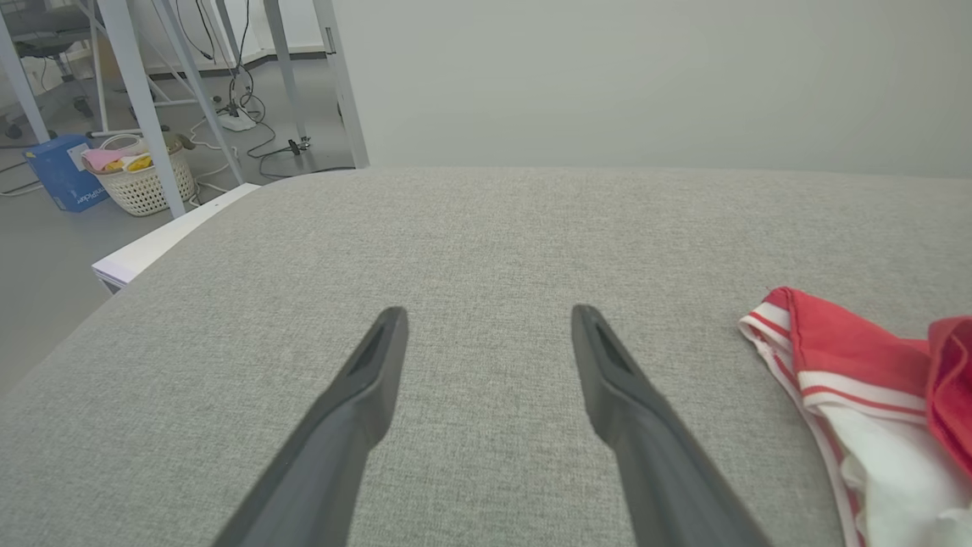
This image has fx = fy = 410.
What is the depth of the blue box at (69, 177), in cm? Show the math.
Physical span: about 22.6 cm
Endpoints: (52, 138), (83, 210)
Span in pixels = sqrt((83 - 52)^2 + (210 - 138)^2) = 78 px
Distance = focal length * physical span / span in pixels = 410 * 22.6 / 78 = 118.8 cm
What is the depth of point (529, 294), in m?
0.246
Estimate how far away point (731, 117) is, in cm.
54.2
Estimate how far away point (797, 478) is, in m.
0.157
